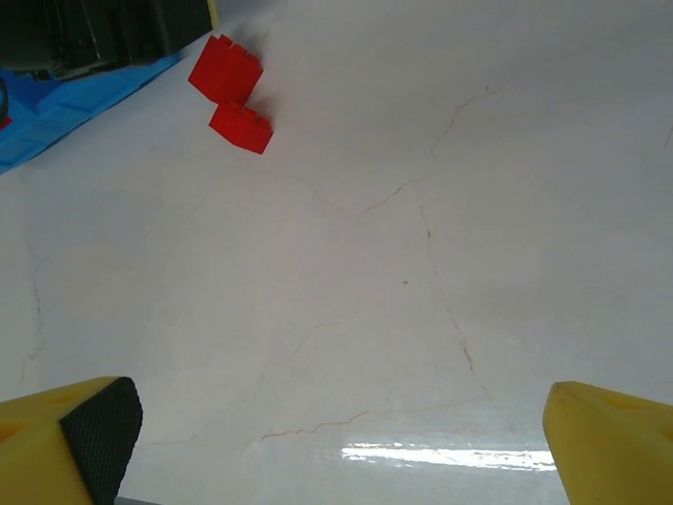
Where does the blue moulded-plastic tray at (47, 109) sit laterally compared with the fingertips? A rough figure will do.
left by 26cm
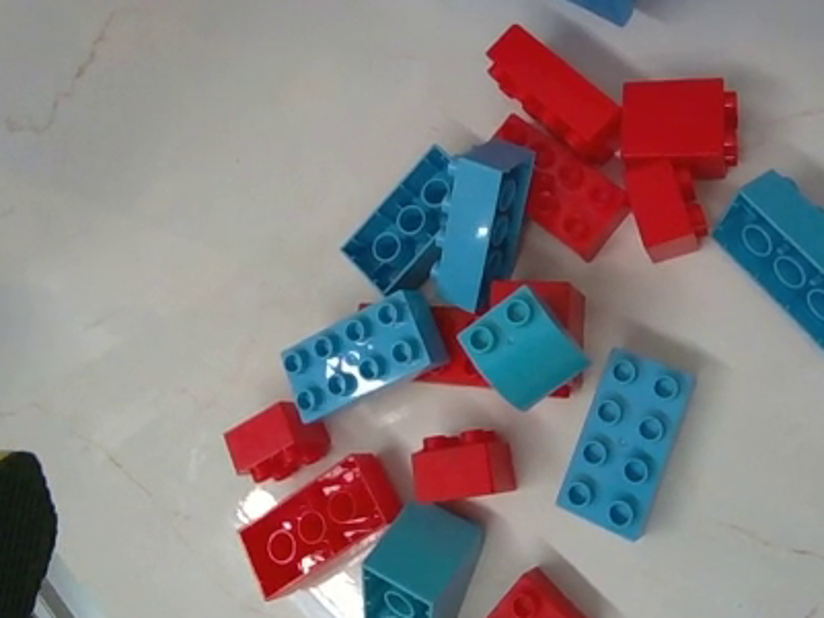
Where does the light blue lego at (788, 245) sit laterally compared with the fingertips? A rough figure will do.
right by 13cm
